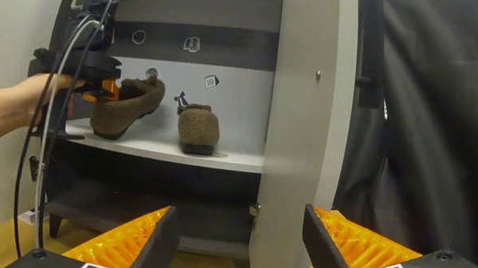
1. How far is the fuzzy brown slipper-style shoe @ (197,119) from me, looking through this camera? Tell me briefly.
Approximately 44.1cm.
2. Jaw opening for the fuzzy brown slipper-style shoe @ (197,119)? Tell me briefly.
Just about 7.2cm.
